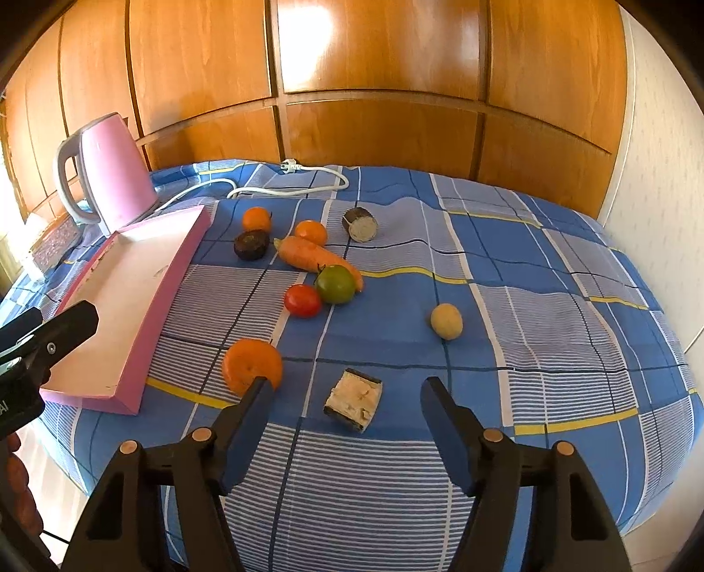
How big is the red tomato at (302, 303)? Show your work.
Real span ≈ 2.6 cm
Opposite edges: (302, 284), (302, 317)
Span in the image = 317 - 284 = 33 px
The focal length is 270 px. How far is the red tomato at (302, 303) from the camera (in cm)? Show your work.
Distance from the camera = focal length * real span / span in the image = 270 * 2.6 / 33 = 21.3 cm
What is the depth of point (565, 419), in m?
0.137
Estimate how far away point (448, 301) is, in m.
0.227
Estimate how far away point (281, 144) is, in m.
0.462
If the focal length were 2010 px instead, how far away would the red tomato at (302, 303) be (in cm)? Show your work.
Distance from the camera = focal length * real span / span in the image = 2010 * 2.6 / 33 = 158.4 cm
